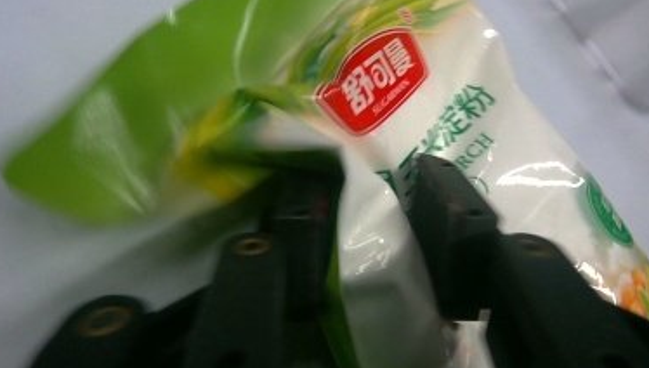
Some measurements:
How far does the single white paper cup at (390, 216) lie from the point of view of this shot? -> I don't see a single white paper cup.
